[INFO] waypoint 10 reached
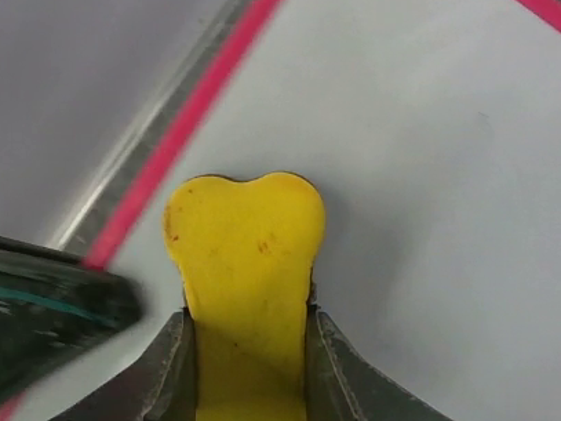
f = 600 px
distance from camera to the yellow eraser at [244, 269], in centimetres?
13.4 centimeters.

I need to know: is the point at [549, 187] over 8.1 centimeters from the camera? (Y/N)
Y.

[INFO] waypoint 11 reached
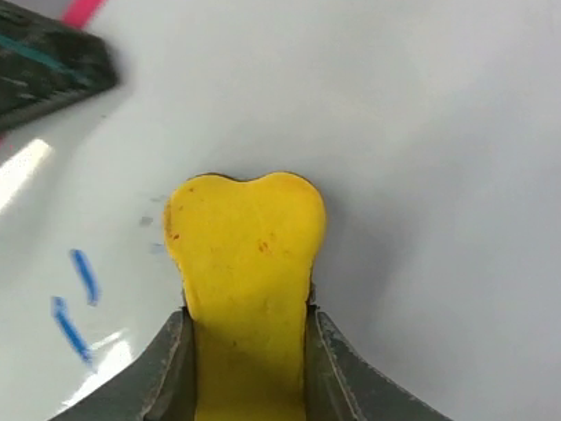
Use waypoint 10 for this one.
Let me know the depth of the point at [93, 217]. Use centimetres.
47.2 centimeters.

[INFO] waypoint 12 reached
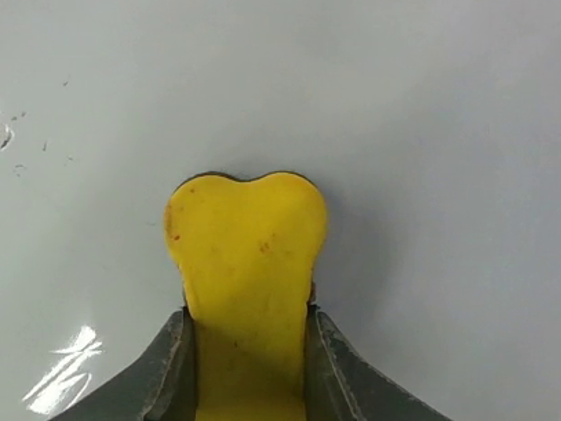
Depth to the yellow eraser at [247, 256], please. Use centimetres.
13.3 centimeters.

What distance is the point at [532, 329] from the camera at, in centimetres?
16.5 centimeters.

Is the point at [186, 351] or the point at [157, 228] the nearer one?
The point at [186, 351].

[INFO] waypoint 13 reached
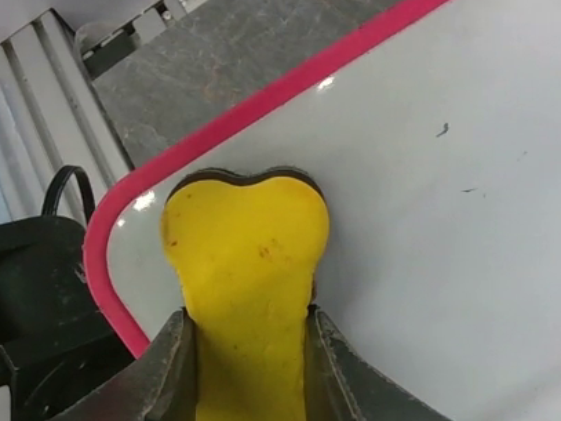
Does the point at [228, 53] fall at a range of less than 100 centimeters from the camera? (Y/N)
Y.

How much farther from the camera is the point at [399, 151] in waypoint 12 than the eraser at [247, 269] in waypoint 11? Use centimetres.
2.2 centimeters.

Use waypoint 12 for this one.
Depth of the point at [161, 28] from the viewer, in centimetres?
14.5 centimeters.

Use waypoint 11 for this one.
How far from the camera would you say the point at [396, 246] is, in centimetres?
15.5 centimeters.

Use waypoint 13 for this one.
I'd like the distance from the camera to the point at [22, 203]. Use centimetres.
40.7 centimeters.

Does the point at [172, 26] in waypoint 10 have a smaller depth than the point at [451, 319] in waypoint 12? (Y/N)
N.

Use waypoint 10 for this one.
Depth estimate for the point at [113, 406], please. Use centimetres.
8.4 centimeters.

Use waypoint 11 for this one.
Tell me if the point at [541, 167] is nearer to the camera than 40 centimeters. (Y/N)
Y.

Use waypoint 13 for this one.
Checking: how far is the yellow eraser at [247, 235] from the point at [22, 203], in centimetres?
32.2 centimeters.

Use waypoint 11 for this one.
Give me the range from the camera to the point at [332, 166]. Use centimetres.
15.2 centimeters.

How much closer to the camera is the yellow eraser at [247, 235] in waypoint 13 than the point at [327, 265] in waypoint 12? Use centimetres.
2.1 centimeters.

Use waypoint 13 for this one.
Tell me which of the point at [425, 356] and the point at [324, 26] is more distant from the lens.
The point at [324, 26].

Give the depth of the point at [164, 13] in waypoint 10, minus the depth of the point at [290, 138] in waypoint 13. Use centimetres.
34.2 centimeters.

